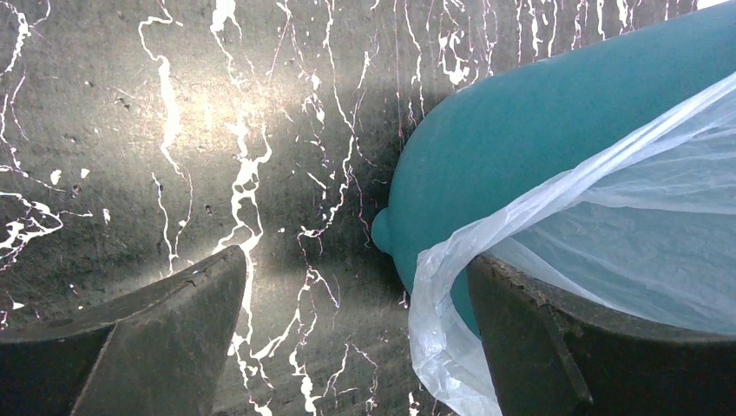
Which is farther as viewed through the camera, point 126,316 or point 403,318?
point 403,318

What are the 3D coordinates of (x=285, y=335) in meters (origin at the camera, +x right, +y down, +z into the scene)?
(-0.053, 0.086, 0.259)

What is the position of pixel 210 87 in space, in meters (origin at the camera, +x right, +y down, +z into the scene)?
(-0.088, -0.072, 0.217)

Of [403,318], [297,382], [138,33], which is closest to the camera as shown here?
[138,33]

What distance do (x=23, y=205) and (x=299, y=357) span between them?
182 mm

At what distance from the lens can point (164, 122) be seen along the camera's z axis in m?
0.206

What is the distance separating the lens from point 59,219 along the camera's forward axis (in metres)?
0.186

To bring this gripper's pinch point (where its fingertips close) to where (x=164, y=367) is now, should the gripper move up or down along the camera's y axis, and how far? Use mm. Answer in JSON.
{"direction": "down", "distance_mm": 19}

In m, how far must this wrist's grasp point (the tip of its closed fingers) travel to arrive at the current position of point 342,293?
0.139

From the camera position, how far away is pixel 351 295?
28.5 cm

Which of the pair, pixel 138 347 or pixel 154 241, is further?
pixel 154 241

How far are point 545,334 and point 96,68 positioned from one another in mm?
228

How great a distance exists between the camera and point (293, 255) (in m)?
0.256

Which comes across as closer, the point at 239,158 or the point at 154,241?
the point at 154,241

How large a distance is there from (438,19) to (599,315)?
28.5 centimetres

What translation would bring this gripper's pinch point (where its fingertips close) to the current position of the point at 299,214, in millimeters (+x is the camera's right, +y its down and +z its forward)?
(-39, -16, 106)

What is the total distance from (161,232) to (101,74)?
0.285ft

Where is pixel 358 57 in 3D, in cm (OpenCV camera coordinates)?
(-0.2, -11.0, 26.7)

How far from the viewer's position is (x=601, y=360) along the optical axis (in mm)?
67

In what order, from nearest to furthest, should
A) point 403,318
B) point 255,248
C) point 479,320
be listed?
point 479,320
point 255,248
point 403,318

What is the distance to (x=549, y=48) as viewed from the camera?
0.384m

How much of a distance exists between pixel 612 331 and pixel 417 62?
0.268m

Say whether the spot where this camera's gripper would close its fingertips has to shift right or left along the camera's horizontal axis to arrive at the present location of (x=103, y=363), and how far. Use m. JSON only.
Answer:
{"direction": "left", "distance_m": 0.044}

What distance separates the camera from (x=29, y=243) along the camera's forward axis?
18.1 centimetres

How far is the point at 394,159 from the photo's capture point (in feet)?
0.962

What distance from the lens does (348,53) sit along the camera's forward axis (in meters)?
0.262

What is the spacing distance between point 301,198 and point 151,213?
0.297 feet
